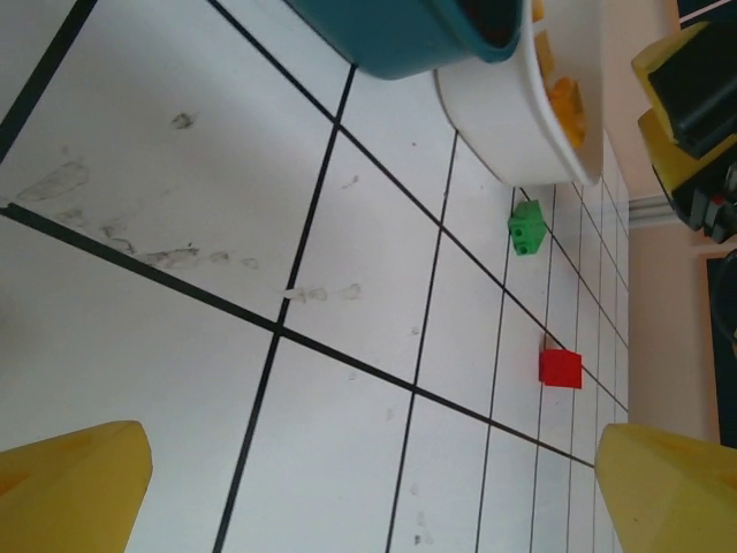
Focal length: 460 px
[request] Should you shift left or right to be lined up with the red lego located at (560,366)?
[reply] right
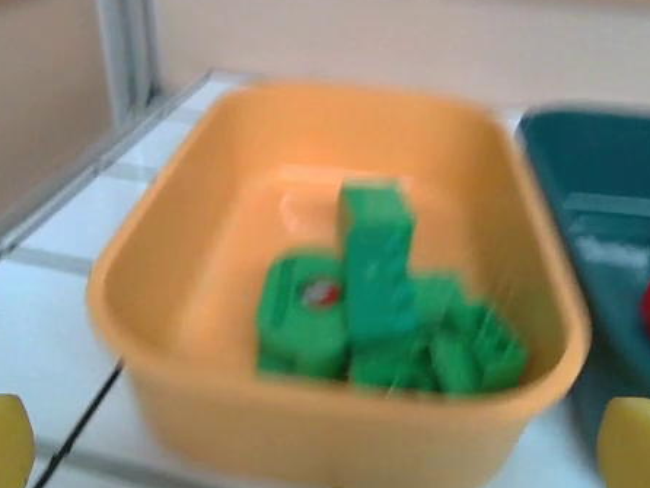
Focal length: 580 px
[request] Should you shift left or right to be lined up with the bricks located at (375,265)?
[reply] right
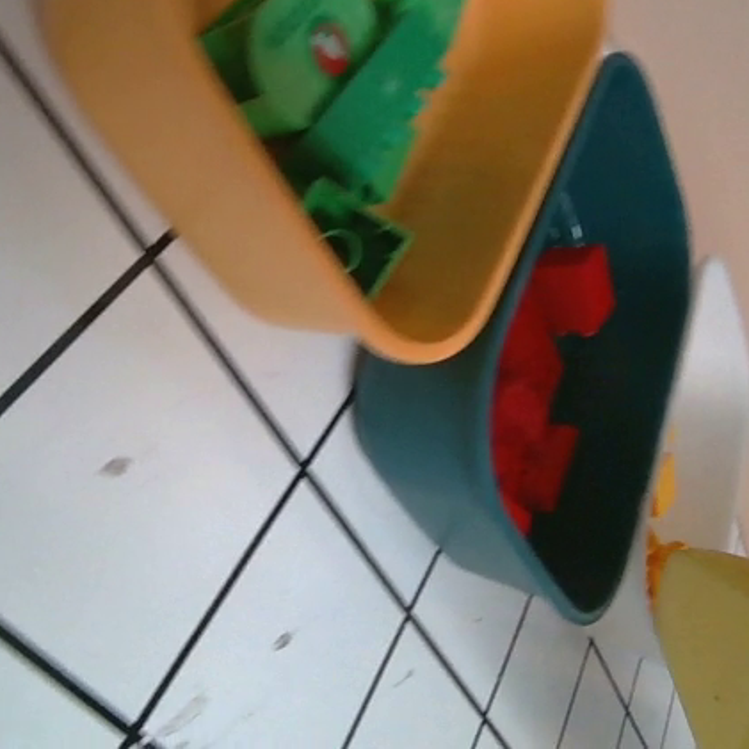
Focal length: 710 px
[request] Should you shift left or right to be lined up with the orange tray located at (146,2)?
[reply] left
